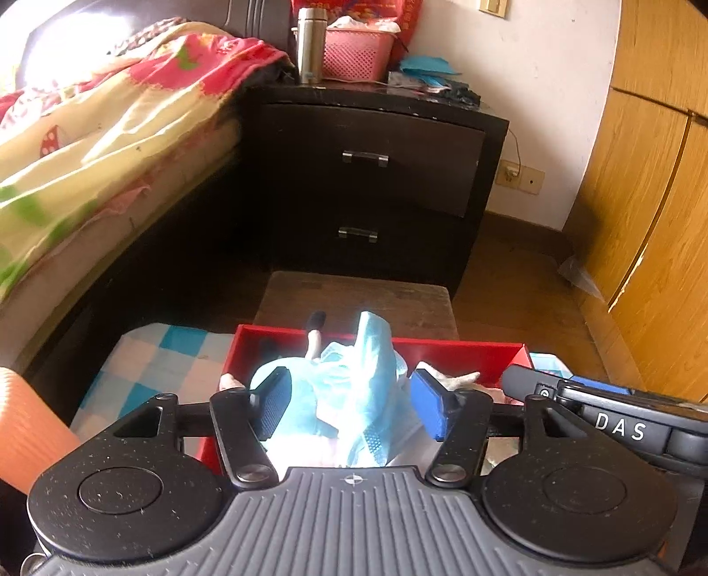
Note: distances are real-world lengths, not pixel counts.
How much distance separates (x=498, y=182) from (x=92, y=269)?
1.094 metres

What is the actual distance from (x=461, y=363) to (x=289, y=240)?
0.579 m

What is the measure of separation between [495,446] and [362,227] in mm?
597

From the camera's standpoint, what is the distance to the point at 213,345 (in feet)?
1.149

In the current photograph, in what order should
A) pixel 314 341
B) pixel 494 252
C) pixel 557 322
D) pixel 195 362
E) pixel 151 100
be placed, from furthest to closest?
pixel 494 252
pixel 557 322
pixel 151 100
pixel 195 362
pixel 314 341

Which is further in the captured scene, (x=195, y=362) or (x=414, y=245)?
(x=414, y=245)

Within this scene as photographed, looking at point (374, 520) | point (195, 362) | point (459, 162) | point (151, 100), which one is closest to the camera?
point (374, 520)

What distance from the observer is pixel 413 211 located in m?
0.680

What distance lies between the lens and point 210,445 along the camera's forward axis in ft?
0.679

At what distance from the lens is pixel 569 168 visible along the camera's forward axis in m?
0.873

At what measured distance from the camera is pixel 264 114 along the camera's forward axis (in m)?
0.586

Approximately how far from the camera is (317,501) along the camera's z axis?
5.3cm

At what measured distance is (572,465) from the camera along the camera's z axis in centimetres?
5.5

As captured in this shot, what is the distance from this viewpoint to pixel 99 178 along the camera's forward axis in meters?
0.286

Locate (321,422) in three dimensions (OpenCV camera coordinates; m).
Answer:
(-0.021, 0.079, 0.204)

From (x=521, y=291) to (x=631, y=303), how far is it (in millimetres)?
352

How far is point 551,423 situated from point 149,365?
0.372 m

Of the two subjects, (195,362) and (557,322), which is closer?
(195,362)

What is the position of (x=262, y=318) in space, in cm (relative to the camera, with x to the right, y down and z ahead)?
(-11.8, 2.4, 41.7)

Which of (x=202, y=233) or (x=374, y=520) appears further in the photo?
(x=202, y=233)

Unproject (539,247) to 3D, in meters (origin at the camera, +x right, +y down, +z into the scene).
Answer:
(0.680, -0.191, 1.065)

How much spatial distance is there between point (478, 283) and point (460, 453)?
2.996 ft

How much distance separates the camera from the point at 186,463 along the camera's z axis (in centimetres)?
5.9
